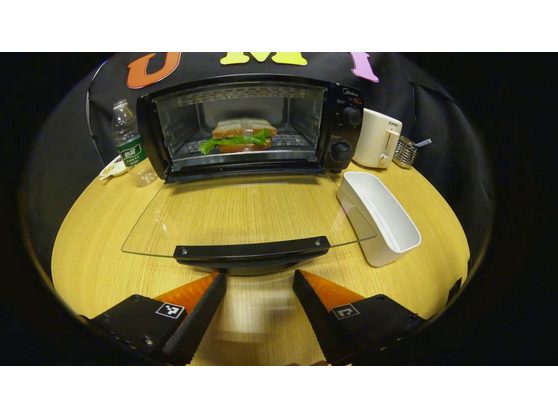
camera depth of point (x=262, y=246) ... 5 in.
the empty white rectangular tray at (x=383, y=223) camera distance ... 7 in.
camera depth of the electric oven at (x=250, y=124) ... 8 in.
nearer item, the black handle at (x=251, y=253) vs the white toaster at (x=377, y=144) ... The black handle.
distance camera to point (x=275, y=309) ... 5 in.
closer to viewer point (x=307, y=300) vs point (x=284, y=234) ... Point (x=307, y=300).
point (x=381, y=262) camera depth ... 6 in.
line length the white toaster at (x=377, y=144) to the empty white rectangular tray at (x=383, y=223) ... 8 in.
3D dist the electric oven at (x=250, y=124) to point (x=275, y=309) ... 11 in.
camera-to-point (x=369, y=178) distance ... 8 in.
